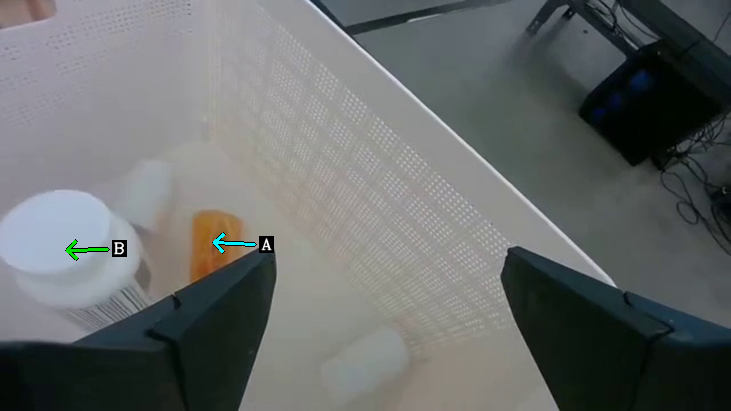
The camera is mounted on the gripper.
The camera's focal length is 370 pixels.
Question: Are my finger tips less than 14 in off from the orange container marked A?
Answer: Yes.

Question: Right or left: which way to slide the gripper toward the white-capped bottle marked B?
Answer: Left.

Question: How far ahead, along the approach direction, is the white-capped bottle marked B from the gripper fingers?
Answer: 2.9 in.

